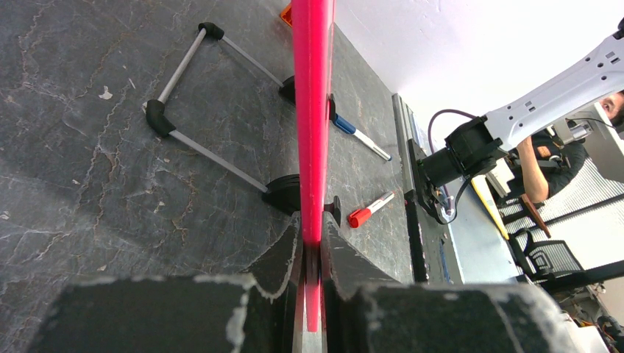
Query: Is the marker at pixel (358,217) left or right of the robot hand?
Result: Right, as far as I can tell.
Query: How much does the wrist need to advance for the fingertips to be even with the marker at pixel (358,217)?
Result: The marker at pixel (358,217): 4.0 inches.
